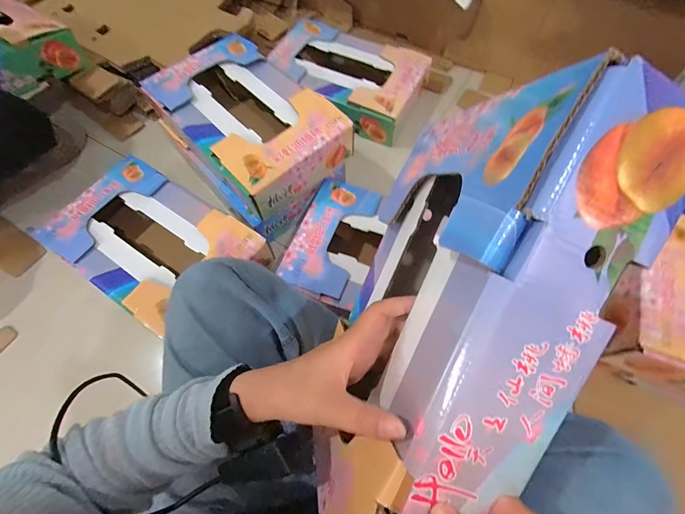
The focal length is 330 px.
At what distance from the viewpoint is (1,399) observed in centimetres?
65.7

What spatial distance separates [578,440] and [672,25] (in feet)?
2.932

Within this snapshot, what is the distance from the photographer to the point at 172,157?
93.6 cm

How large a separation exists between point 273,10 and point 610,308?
3.971 ft

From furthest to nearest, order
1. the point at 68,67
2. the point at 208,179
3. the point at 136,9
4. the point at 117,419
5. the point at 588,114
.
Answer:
the point at 136,9
the point at 68,67
the point at 208,179
the point at 117,419
the point at 588,114

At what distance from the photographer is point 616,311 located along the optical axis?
20.28 inches

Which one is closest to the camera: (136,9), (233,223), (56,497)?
(56,497)

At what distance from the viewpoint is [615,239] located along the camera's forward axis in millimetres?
195

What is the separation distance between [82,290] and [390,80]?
849 mm

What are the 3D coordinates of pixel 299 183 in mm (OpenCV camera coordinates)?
(-84, -145, 652)

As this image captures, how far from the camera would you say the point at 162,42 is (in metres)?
1.075

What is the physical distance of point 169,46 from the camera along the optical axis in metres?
1.088

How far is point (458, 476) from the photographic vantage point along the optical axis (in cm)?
21.3

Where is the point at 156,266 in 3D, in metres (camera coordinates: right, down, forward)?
(-0.381, 0.020, 0.677)

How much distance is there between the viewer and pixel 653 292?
476 mm

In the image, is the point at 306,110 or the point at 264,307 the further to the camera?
the point at 306,110

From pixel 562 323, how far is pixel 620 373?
0.538 metres

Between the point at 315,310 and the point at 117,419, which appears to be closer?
the point at 117,419

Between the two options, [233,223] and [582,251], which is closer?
[582,251]

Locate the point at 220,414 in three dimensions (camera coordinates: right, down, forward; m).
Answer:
(-0.098, 0.126, 0.265)

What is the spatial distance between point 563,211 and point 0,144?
3.457 ft

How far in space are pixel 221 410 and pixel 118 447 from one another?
0.296 ft

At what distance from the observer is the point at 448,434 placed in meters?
0.205
